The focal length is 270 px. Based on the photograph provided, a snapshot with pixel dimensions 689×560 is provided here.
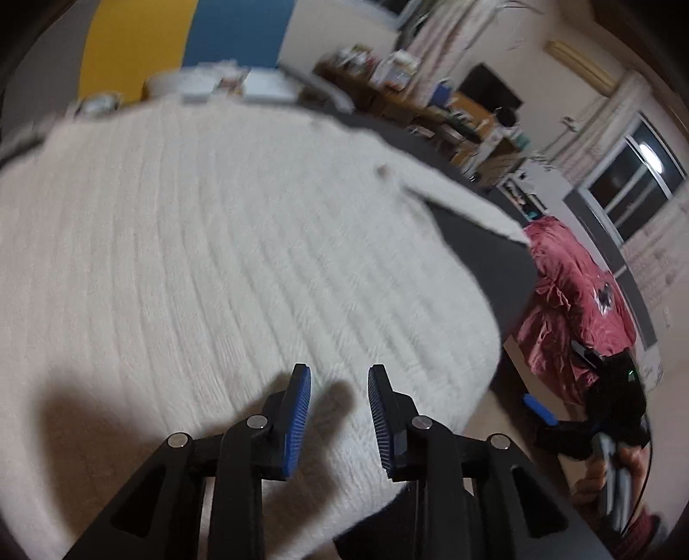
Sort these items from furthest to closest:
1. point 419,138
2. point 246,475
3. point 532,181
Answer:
point 532,181
point 419,138
point 246,475

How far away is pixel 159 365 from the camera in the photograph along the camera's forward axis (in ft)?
0.334

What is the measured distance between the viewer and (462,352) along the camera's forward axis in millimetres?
187

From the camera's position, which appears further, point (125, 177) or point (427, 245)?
point (427, 245)

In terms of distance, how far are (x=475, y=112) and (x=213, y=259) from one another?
221.8 cm

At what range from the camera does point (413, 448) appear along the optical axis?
0.231ft

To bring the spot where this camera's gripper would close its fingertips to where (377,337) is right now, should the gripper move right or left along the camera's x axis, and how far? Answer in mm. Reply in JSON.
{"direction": "right", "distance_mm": 24}

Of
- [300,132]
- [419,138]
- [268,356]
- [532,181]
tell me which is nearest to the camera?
[268,356]

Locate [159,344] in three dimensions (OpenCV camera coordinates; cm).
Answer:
(-8.7, 2.2, 10.7)

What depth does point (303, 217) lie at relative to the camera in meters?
0.195

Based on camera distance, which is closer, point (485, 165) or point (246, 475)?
point (246, 475)

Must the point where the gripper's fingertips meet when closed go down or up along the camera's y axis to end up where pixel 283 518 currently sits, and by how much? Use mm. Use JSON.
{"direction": "down", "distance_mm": 63}

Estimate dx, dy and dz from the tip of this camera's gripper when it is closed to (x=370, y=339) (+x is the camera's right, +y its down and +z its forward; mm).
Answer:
(19, -11, 28)

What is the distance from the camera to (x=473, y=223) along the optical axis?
362mm

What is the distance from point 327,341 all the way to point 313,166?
18.7 cm

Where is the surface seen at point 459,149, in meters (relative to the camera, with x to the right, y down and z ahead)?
(0.791, -0.989, 1.404)

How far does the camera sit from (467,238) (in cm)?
31.9

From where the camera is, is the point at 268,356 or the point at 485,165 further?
the point at 485,165

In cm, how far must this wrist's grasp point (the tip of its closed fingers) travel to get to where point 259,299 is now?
5.8

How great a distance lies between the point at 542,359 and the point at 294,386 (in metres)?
0.996

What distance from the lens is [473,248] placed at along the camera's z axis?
0.310m

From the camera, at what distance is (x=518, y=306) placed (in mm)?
297

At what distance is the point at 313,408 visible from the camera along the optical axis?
4.85 inches

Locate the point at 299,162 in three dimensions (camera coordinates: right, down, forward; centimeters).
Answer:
(-4.0, -13.9, 24.0)

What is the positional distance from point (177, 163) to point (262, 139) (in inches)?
4.09

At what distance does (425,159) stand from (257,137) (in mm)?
380

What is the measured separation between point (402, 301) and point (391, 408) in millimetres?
112
